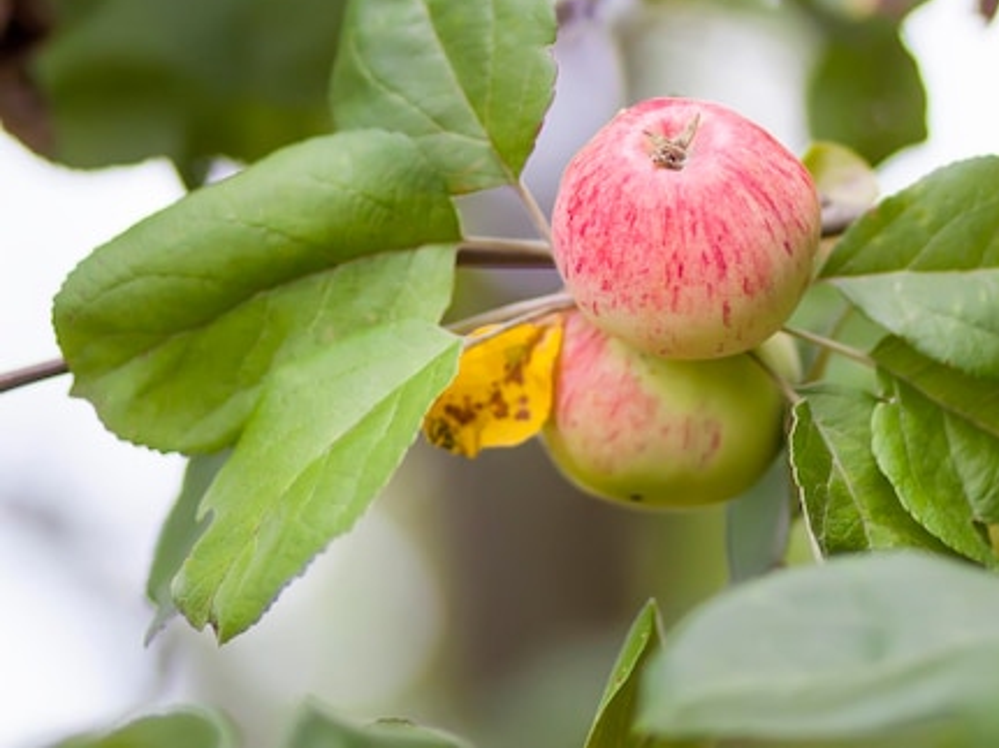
For the log: distance between the green apple at x=664, y=420 and the yellow leaf at x=497, y=390 in cm? Tell me briefly.
~4.0 cm
Along the viewing direction, how far away is the green apple at x=664, y=420 in cm? Tell me briefly.
Depth: 61.0 cm.
Estimate the camera's range to the yellow leaf at x=497, y=390. Measure in cm. Tell me briefly.
Estimated at 61.4 cm.
